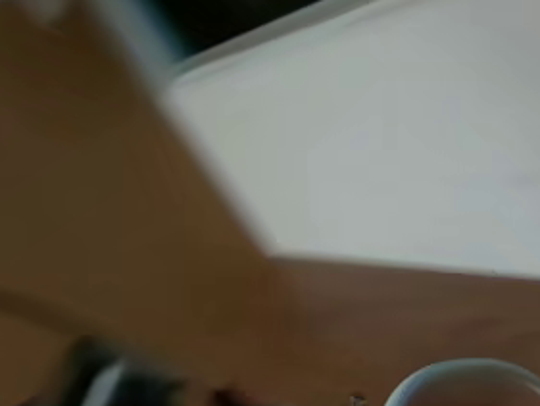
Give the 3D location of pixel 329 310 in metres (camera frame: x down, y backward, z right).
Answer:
(0.160, -0.918, 0.090)

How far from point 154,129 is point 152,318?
318mm

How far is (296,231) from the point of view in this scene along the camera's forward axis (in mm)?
1076

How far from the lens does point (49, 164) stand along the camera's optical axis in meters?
1.015

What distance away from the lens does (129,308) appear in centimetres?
106.9

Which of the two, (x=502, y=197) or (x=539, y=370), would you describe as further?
(x=502, y=197)

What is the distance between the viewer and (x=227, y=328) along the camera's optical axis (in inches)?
41.54

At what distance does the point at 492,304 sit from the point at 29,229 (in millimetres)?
688

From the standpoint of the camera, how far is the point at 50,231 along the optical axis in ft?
3.319

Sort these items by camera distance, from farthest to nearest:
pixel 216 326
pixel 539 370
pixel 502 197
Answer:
1. pixel 216 326
2. pixel 502 197
3. pixel 539 370

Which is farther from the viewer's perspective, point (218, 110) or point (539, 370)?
point (218, 110)

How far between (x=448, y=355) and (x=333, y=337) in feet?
0.669

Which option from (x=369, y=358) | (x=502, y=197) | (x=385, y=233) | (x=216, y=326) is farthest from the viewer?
(x=216, y=326)

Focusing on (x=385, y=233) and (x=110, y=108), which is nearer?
(x=385, y=233)

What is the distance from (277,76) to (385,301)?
336mm

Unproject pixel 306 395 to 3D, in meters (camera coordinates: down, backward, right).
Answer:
(0.244, -0.780, 0.047)

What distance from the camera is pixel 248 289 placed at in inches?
44.86

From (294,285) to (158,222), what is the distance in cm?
25.6

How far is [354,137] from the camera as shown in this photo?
795 millimetres

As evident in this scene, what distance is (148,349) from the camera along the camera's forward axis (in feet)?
3.549

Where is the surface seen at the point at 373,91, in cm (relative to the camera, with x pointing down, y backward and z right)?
(-12.8, -71.7, 12.1)

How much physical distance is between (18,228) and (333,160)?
0.485 meters

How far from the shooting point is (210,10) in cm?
94.6
